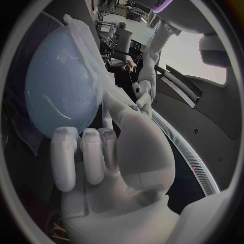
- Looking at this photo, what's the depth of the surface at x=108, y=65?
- 51.4 in.
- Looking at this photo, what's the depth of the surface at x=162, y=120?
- 61.2 in.
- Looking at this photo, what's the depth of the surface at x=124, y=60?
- 45.5 in.
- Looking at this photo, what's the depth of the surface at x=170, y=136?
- 51.0 in.
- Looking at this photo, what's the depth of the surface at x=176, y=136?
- 45.1 in.
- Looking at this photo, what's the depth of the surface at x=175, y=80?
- 16.6 in.
